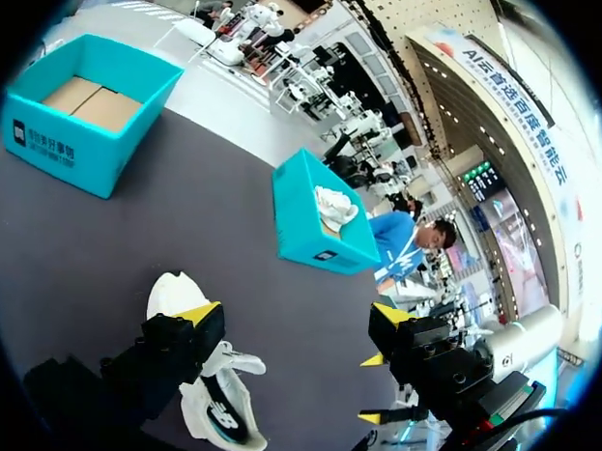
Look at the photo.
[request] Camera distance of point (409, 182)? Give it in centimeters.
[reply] The camera is 655.9 centimeters from point (409, 182).
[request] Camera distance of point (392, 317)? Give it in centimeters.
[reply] The camera is 8.5 centimeters from point (392, 317).
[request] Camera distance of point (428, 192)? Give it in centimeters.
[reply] The camera is 643.4 centimeters from point (428, 192).
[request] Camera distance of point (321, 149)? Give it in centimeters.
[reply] The camera is 422.1 centimeters from point (321, 149).
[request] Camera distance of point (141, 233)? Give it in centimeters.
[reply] The camera is 26.7 centimeters from point (141, 233).
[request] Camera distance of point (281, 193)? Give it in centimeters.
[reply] The camera is 58.1 centimeters from point (281, 193).
